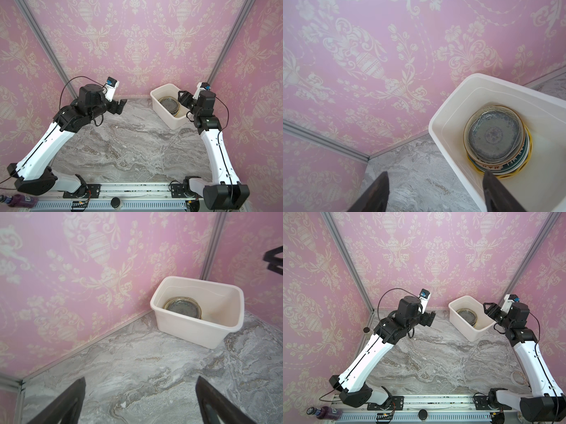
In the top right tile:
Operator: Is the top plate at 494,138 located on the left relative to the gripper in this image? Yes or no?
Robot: no
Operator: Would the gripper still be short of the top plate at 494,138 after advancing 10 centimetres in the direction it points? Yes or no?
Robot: yes
